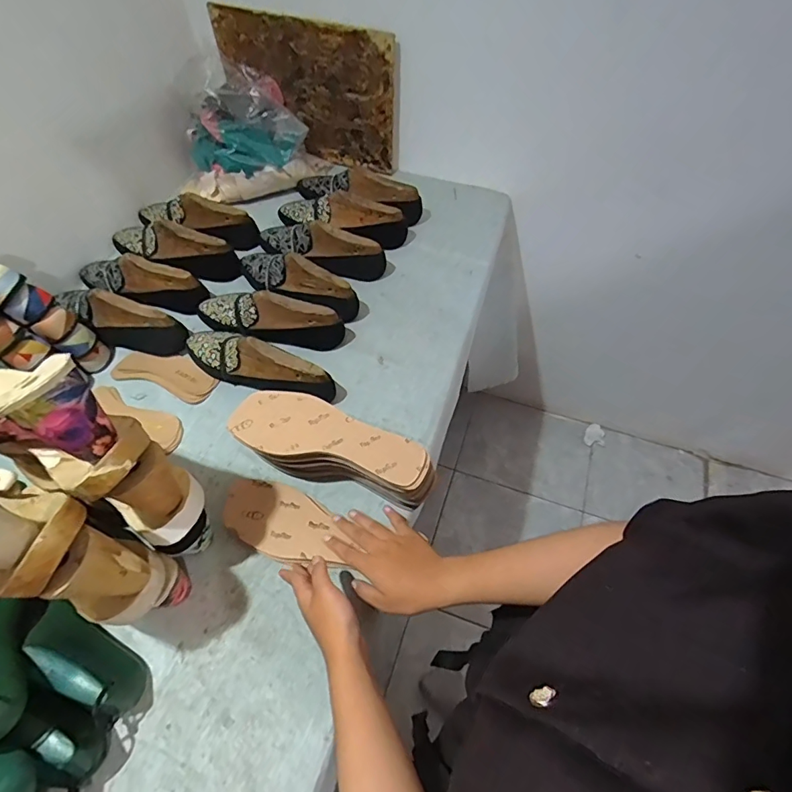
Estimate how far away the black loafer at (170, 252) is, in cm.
83.6
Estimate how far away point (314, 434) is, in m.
0.56
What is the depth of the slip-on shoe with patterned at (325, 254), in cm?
84.0
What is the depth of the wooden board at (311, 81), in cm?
92.6
